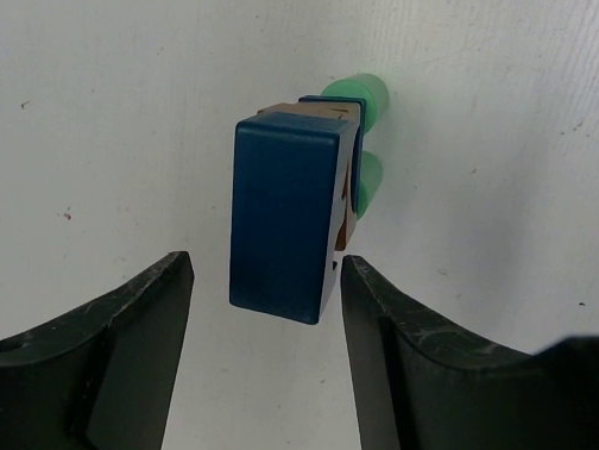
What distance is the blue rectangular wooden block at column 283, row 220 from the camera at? 5.3 in
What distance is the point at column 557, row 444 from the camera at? 1.6 in
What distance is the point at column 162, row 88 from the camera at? 12.3 in
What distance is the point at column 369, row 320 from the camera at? 4.0 in
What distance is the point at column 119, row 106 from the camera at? 12.8 in
